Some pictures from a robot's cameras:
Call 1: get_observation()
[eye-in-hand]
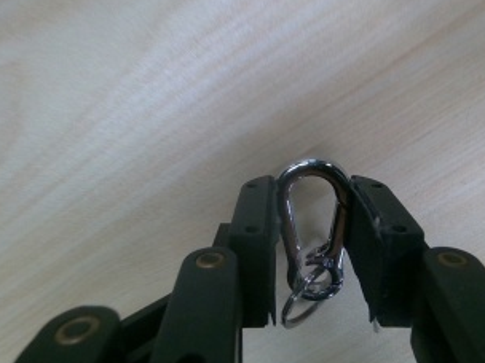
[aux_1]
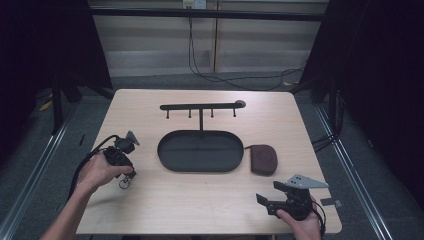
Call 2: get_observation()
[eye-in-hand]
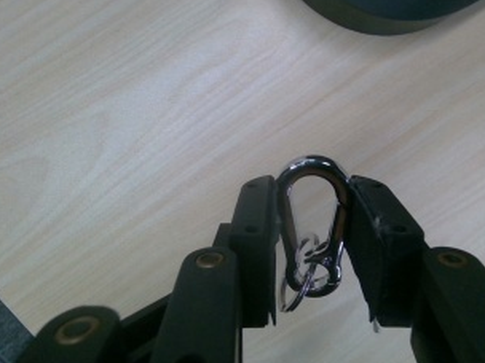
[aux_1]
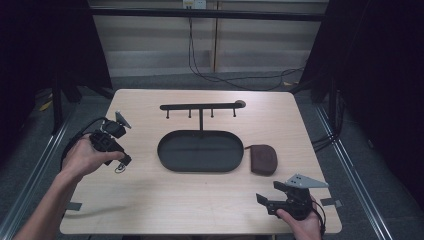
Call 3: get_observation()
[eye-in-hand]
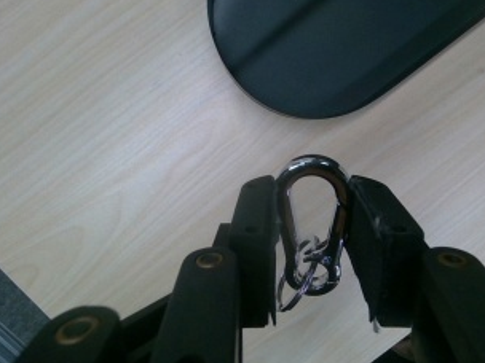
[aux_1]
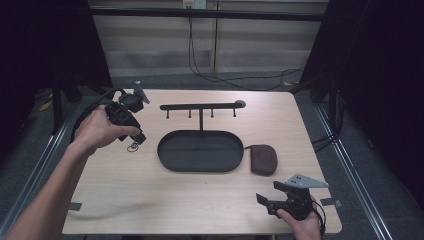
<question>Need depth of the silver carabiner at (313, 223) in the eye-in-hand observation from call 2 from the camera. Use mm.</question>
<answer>211 millimetres</answer>
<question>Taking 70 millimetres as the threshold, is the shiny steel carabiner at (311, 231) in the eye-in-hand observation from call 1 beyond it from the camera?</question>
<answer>yes</answer>
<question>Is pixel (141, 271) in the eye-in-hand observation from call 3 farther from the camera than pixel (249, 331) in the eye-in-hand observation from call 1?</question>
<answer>yes</answer>
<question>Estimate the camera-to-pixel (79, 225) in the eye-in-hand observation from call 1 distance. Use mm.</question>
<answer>126 millimetres</answer>
